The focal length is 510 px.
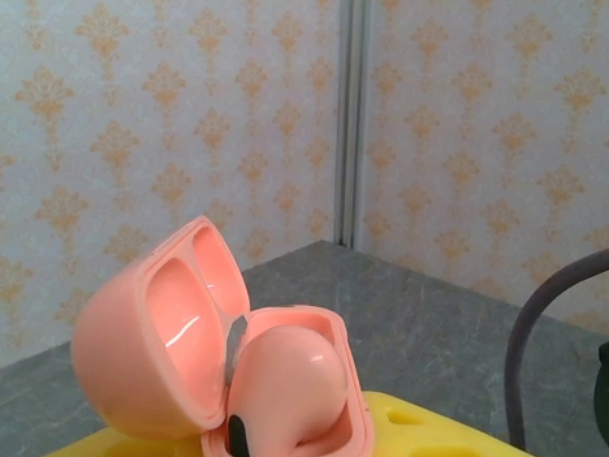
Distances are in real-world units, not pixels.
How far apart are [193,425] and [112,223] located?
59.3cm

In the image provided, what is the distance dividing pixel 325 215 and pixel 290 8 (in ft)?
1.142

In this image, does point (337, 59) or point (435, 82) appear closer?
point (435, 82)

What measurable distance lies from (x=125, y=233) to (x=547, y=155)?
55.6 cm

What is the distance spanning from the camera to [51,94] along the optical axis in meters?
0.519

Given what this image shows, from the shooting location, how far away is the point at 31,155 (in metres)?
0.519

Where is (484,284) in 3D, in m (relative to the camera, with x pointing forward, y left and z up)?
(0.795, -0.276, -0.086)

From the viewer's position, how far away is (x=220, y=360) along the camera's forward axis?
72 mm

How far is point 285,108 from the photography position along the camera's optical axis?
30.56 inches

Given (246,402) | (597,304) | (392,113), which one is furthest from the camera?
(392,113)

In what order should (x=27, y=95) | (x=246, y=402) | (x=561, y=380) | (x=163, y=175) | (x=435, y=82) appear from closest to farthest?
(x=246, y=402) → (x=27, y=95) → (x=561, y=380) → (x=163, y=175) → (x=435, y=82)

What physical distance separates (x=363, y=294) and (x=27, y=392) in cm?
42.8

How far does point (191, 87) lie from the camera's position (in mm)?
644

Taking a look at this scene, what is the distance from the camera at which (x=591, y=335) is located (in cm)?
63.3

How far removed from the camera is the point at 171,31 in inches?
23.75

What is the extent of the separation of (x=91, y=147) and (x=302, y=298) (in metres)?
0.334

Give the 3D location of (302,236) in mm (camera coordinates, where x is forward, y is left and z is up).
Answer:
(879, 4, -14)

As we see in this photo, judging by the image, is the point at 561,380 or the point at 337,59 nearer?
the point at 561,380

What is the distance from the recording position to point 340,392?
0.206 ft

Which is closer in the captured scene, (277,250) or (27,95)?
(27,95)

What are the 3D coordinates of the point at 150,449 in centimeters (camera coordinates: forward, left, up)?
(6.8, 2.1, -3.0)

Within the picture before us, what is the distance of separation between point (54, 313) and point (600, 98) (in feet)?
2.295

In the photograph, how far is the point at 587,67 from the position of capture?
0.632 m
